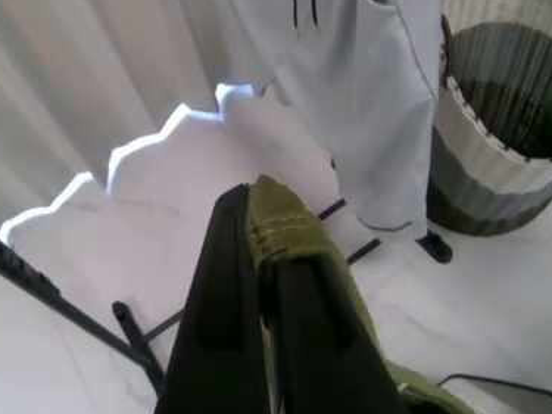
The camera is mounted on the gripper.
> The surface at (49, 69) from the surface at (205, 33), distance, in centimeters?
About 44.7 centimetres
> Is the surface at (49, 69) farther from the camera than the surface at (205, 33)?
No
> So how far away from us is the surface at (125, 18) in this picture, in centimeters?
About 118.4 centimetres
> How far is the surface at (43, 39) to the surface at (66, 148), in centimeters?
About 31.5 centimetres
> Depth estimate for the surface at (66, 148), please. (in centimeters)
About 129.5 centimetres
> Checking: how far is the surface at (53, 341) from my camera right now, in centimeters?
About 117.2 centimetres
> From the camera, how far is the surface at (43, 39), in centimeters?
About 109.1 centimetres
